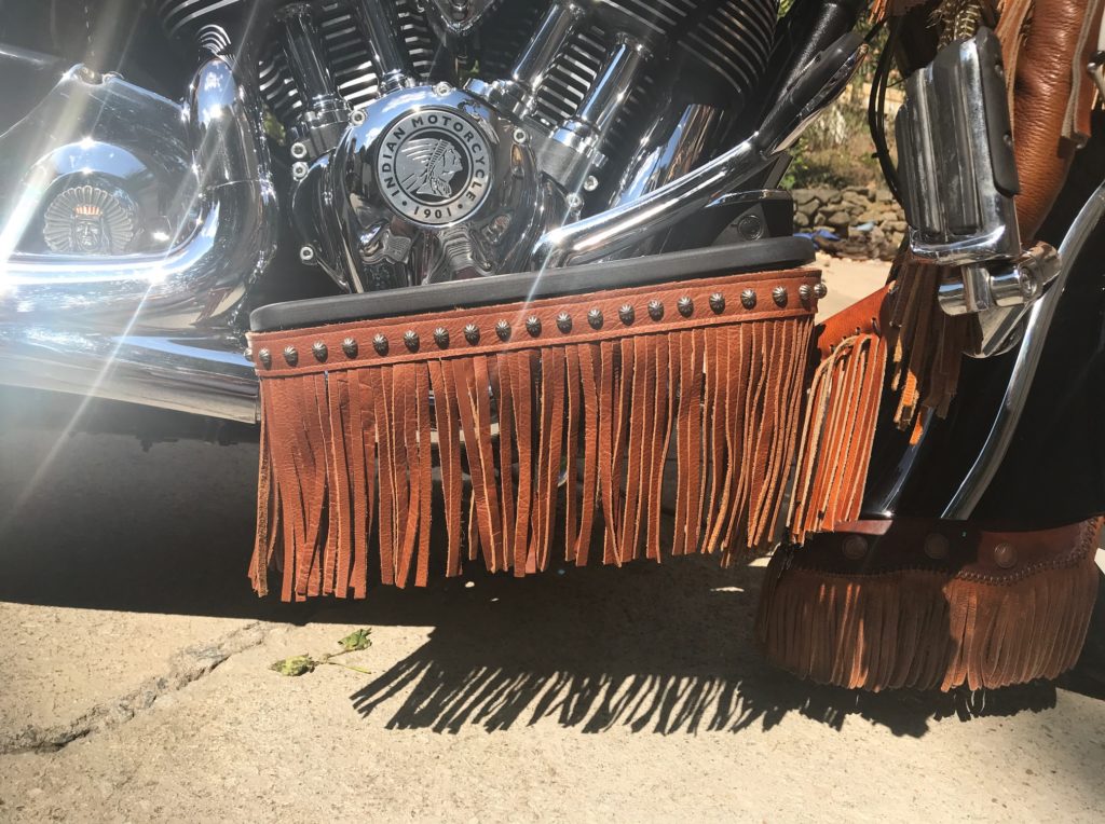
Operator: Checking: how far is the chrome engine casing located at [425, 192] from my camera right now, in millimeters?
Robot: Close to 1179mm.
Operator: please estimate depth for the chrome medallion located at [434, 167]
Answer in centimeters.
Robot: 117.5cm.
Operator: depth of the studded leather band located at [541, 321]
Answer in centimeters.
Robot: About 107.8cm.
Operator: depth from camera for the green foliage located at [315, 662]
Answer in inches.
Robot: Its depth is about 48.3in.
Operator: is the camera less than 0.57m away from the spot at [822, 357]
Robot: Nope
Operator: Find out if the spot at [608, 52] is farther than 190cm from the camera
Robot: Nope
